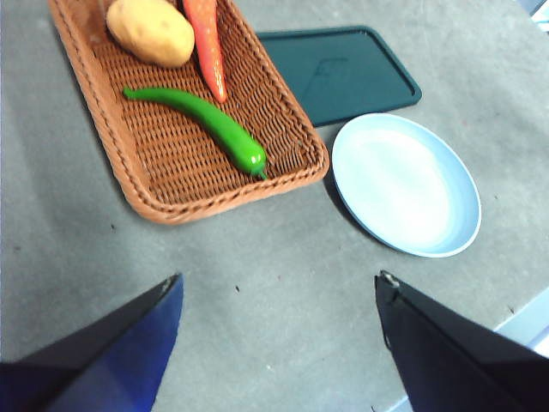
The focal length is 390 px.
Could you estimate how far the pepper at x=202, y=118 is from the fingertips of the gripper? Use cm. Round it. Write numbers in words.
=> thirty centimetres
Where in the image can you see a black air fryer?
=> not in view
